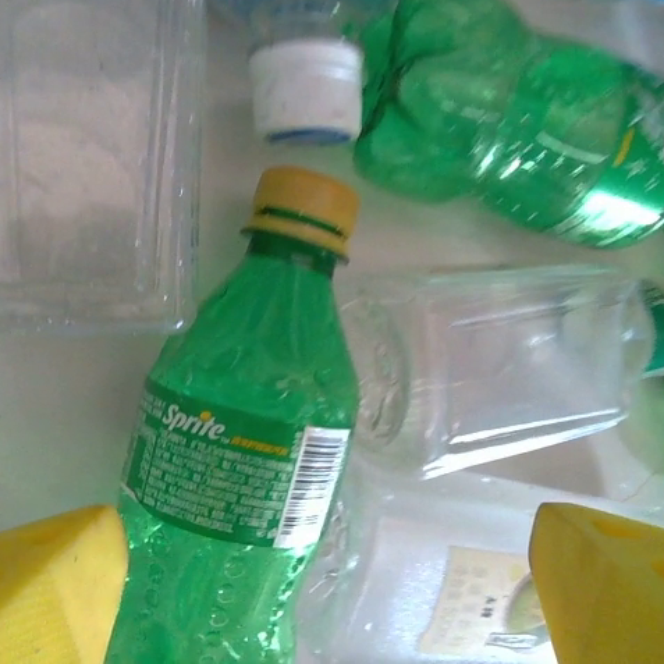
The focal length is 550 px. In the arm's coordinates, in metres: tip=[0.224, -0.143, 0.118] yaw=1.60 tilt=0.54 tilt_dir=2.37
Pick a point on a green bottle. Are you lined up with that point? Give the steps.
Green bottle: at (241, 455)
Spot straight below the gripper: (261, 464)
Offset right in the image ≈ -0.004 m
Offset up in the image ≈ 0.002 m
Image right, in the arm's axes = (cos(yaw), sin(yaw)) = (cos(1.60), sin(1.60)) = (-0.029, 1.000)
Image up, in the arm's axes = (-sin(yaw), cos(yaw)) = (-1.000, -0.029)
Move = offset right × image right + offset up × image up = -0.004 × (-0.029, 1.000) + 0.002 × (-1.000, -0.029) = (-0.002, -0.004) m
Target = tip + move = (0.224, -0.143) + (-0.002, -0.004) = (0.222, -0.147) m
Distance to move = √((-0.002)² + (-0.004)²) = 0.004 m
Lined up (within 0.02 m)? 0.004 < 0.02, so yes
